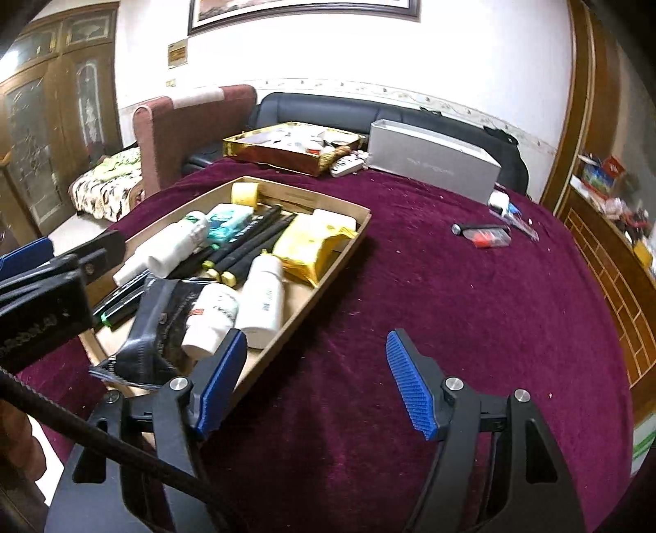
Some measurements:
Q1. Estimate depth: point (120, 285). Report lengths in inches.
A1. Around 8.1 in.

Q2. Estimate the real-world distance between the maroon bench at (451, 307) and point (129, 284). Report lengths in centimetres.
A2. Best guess: 32.6 cm.

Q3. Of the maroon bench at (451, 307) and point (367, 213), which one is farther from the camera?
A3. Point (367, 213) is further away.

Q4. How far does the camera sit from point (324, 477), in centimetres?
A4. Depth: 11.9 cm.

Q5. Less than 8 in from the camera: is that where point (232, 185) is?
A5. no

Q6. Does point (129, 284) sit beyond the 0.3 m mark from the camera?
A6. no

